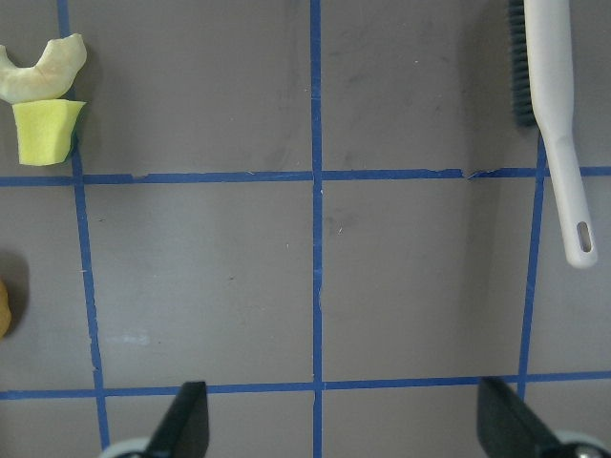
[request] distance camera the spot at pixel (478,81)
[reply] Maybe 44.6 centimeters.
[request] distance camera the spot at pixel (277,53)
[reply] Maybe 43.4 centimeters.
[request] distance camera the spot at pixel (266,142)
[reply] Maybe 44.9 centimeters.
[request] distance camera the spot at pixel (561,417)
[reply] Maybe 52.3 centimeters.
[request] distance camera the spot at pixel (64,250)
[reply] Maybe 46.1 centimeters.
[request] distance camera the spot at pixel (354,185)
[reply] Maybe 46.1 centimeters.
